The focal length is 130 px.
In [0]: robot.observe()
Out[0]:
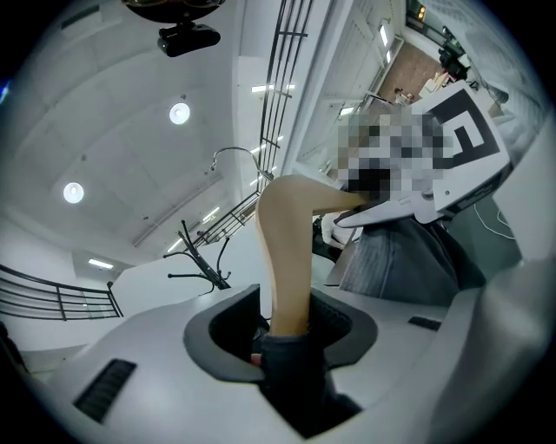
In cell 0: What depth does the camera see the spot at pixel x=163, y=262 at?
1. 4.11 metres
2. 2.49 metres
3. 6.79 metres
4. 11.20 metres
2. 2.49 metres
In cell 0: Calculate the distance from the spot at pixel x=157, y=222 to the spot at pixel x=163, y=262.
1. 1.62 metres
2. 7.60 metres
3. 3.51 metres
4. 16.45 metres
3. 3.51 metres
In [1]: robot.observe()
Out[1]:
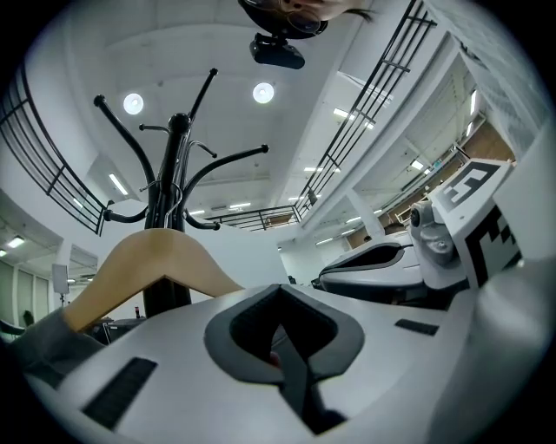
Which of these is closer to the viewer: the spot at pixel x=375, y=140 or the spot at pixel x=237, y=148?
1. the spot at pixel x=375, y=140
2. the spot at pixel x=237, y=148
1. the spot at pixel x=375, y=140
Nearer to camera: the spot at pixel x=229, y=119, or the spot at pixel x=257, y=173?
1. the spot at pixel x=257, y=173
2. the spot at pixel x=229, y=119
2. the spot at pixel x=229, y=119
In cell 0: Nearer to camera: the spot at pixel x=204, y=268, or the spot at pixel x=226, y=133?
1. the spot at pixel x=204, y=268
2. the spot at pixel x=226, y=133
1. the spot at pixel x=204, y=268
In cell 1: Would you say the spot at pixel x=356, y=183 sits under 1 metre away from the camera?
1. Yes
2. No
2. No
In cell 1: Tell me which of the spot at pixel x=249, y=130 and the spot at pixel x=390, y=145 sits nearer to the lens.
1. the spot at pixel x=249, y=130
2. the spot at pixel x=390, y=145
2. the spot at pixel x=390, y=145
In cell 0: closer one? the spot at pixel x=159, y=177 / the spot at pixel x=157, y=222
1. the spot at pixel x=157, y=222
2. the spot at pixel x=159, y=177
2. the spot at pixel x=159, y=177
